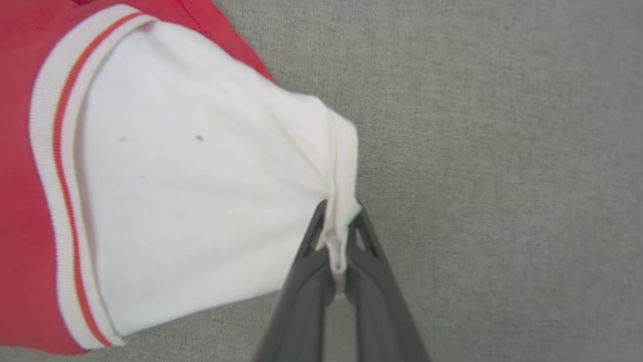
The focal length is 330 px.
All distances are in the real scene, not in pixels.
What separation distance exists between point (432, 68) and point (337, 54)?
0.050 m

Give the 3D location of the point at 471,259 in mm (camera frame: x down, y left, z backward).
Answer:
(38, -73, -153)

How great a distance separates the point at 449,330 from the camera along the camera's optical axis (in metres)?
0.150

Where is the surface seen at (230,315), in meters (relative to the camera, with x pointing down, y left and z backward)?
(0.063, 0.043, -0.151)

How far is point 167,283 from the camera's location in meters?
0.150

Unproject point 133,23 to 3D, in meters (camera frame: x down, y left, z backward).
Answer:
(-0.073, 0.087, -0.152)

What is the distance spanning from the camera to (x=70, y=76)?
5.89 inches

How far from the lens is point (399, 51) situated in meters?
0.167

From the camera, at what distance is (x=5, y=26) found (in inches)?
6.22

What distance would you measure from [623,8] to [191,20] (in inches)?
9.69

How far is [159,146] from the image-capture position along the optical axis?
15.1cm

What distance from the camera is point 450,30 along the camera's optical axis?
17.1 cm

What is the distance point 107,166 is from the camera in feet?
0.503

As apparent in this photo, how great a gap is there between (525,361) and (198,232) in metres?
0.170

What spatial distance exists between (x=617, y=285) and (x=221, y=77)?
222 mm

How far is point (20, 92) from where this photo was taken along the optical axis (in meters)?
0.151

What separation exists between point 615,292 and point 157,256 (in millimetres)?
229

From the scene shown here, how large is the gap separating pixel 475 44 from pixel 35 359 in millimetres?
271
